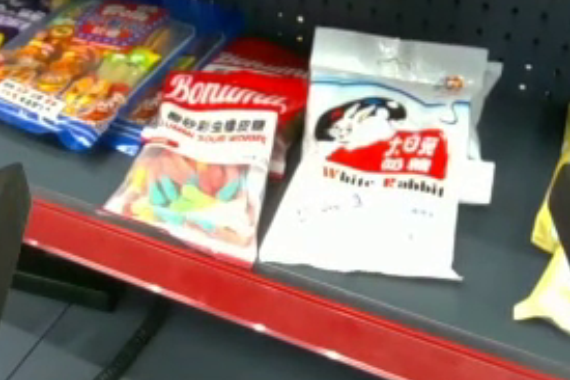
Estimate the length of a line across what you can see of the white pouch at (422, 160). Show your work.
True size ≈ 14.3 cm
Edges: (303, 145), (492, 170)
Size in pixels = sqrt((492 - 303)^2 + (170 - 145)^2) = 191 px
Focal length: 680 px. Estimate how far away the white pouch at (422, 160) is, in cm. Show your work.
Distance from the camera = focal length * true size / size in pixels = 680 * 14.3 / 191 = 50.9 cm
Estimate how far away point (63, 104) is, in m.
0.58
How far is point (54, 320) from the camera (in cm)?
96.9
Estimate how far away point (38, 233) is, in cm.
56.1
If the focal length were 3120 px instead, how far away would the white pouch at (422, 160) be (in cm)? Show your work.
Distance from the camera = focal length * true size / size in pixels = 3120 * 14.3 / 191 = 233.6 cm
